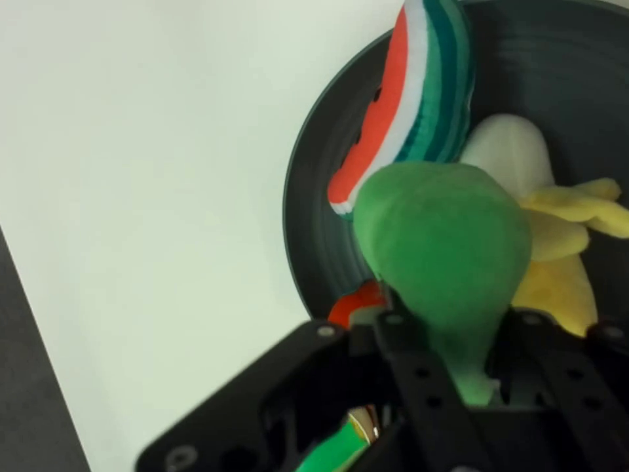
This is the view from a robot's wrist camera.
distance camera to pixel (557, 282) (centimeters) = 20.4
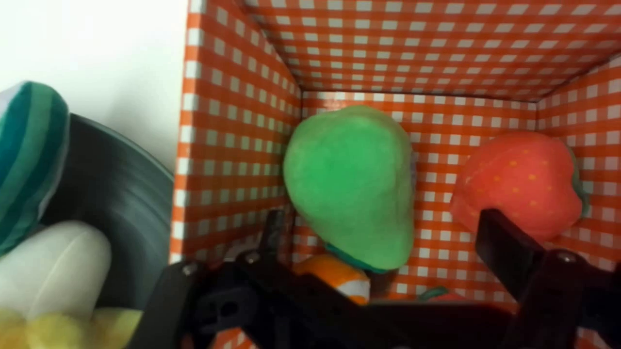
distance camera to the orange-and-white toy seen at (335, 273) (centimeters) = 17.3
